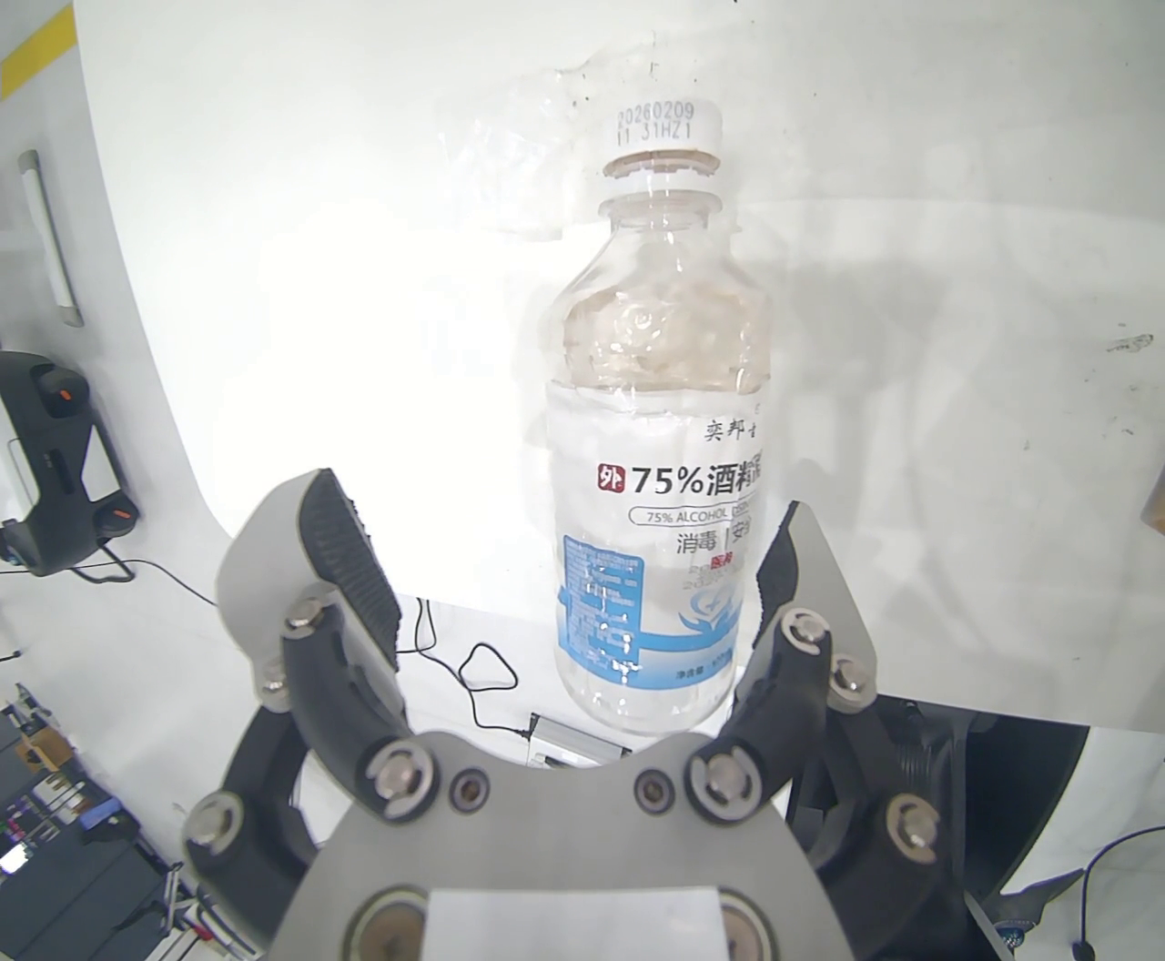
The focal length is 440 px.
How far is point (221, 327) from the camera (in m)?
0.214
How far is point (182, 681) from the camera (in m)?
1.835
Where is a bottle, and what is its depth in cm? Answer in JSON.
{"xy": [661, 331], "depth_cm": 9.6}
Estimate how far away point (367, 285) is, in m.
0.180
